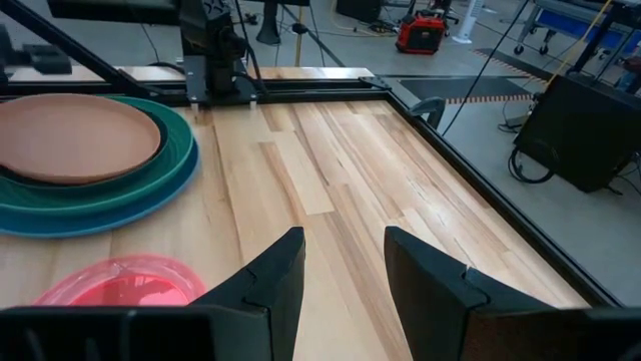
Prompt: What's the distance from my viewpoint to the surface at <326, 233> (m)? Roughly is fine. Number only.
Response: 0.42

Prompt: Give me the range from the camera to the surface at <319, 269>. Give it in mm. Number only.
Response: 374

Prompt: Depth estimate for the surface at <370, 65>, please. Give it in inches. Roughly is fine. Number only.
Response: 124

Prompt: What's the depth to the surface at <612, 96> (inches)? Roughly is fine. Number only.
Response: 73

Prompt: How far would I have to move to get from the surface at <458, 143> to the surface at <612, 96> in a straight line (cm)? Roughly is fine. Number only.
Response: 86

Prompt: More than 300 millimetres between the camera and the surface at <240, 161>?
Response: yes

